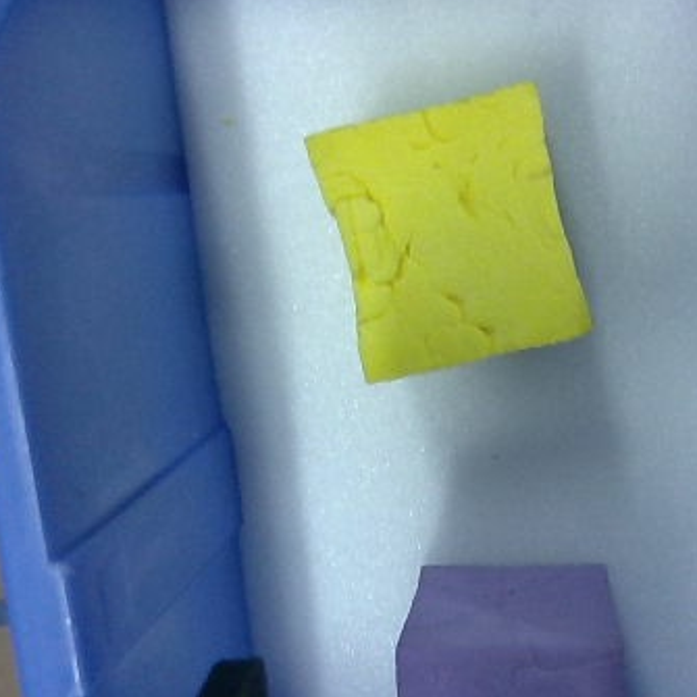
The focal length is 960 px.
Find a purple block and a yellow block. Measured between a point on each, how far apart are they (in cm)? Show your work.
Purple block: pixel (508, 656), depth ≈ 24.6 cm
Yellow block: pixel (440, 196), depth ≈ 23.3 cm
Gap across the image ≈ 11.7 cm
Depth gap = 24.6 - 23.3 = 1.3 cm
Total distance = √(gap across the image² + depth gap²) = √(11.7² + 1.3²) = 11.8 cm
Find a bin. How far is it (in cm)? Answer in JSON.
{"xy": [46, 98], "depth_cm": 21.6}
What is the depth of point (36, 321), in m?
0.203
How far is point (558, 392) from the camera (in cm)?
29.7
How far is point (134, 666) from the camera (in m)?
0.229
